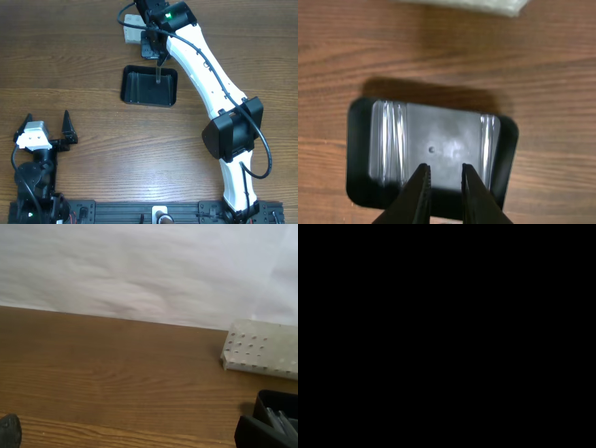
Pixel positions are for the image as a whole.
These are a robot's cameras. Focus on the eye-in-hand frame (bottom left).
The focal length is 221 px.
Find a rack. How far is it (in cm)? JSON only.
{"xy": [277, 352], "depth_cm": 44.0}
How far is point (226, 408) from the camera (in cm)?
36.0
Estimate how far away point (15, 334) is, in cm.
52.1
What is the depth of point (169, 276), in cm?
57.2
